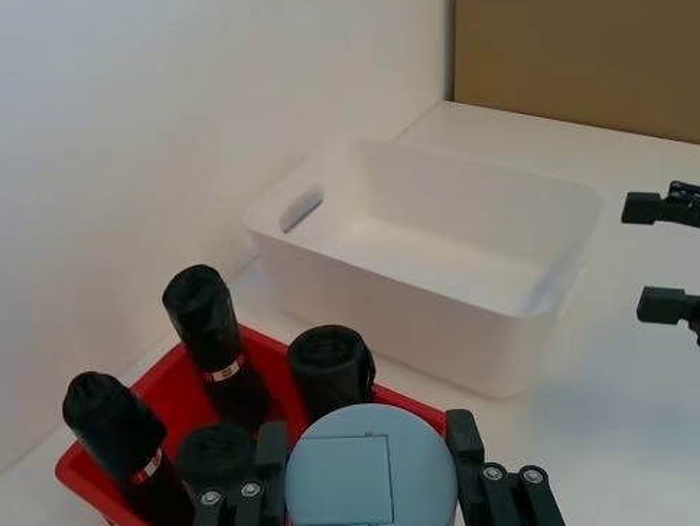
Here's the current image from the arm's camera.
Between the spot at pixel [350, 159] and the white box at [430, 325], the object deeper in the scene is the spot at pixel [350, 159].
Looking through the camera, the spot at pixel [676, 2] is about 701mm away.
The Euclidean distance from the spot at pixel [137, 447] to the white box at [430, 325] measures 234mm.
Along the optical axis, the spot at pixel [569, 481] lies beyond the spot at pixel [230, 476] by 148mm.
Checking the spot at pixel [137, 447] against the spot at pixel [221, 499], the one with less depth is the spot at pixel [221, 499].
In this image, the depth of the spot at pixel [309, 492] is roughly 167mm.
